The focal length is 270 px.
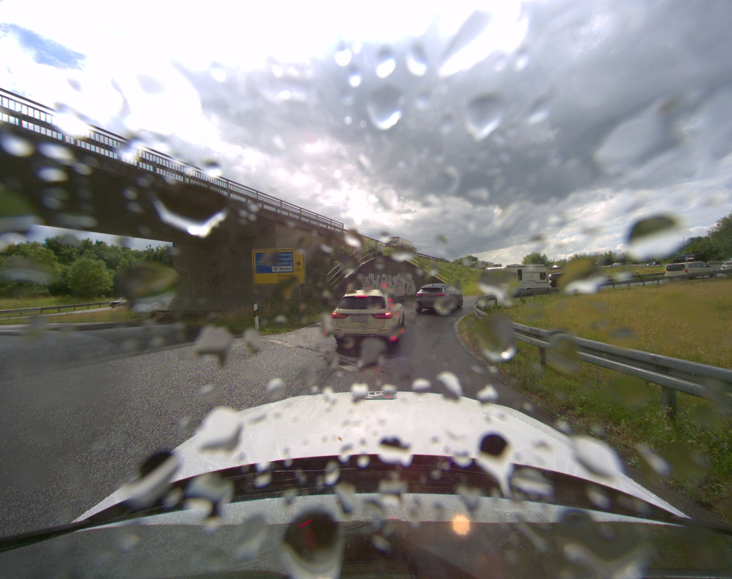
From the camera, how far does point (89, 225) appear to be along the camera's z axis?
15.3 meters

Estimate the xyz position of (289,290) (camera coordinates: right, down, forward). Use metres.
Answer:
(-5.83, 0.16, 19.47)

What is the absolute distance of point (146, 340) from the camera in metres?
9.25

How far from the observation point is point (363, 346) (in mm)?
6826

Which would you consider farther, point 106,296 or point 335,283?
point 106,296

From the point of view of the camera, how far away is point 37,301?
121 feet

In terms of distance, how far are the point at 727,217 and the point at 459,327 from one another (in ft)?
307

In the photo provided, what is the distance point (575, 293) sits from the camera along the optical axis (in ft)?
71.0

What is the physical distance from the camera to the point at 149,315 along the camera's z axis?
2068 cm

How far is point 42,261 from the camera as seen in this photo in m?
41.7

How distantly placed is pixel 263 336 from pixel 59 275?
5698 cm

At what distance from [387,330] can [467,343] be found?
7.24ft

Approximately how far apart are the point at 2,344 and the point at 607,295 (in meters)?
30.7

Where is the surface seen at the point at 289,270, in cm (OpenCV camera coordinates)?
(-419, -88, 1397)

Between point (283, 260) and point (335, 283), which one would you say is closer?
point (283, 260)

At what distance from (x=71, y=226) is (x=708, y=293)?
129 ft

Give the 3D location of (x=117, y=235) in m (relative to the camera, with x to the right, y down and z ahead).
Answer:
(-16.86, -3.47, 18.24)

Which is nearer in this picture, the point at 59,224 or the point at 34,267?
the point at 59,224

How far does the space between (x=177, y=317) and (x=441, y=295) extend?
59.5 feet

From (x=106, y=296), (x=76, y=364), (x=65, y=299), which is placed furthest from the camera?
(x=106, y=296)

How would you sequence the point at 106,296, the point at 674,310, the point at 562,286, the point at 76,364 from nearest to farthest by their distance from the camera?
the point at 76,364, the point at 674,310, the point at 562,286, the point at 106,296

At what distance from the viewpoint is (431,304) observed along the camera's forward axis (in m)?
14.0

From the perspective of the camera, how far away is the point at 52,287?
45.0 meters
